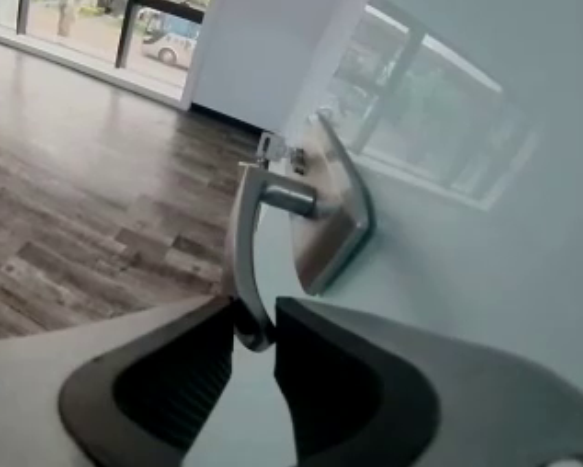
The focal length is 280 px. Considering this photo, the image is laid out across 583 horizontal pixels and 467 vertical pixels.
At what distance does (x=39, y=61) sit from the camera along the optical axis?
6.097 ft

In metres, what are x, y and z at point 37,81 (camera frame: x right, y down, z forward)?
(-2.294, -1.242, 1.644)

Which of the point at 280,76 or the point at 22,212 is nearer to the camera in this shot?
the point at 22,212

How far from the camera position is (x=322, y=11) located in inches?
70.24

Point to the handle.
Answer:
(249, 239)

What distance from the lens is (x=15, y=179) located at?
105.2cm

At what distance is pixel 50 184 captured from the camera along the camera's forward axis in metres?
1.164

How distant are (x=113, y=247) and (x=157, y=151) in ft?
2.999

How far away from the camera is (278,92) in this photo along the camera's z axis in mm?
2249

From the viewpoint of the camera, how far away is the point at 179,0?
1.895m

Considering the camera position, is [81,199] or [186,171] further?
[186,171]

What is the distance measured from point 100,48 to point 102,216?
2384 millimetres

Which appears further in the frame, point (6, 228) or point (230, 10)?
point (230, 10)

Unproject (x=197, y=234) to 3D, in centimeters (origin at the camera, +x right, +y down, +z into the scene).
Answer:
(-49.3, 1.7, 144.2)

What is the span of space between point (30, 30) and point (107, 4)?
1283 mm

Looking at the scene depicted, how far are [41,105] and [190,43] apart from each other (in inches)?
58.84

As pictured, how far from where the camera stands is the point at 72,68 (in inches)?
80.45

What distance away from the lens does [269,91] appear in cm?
224.9
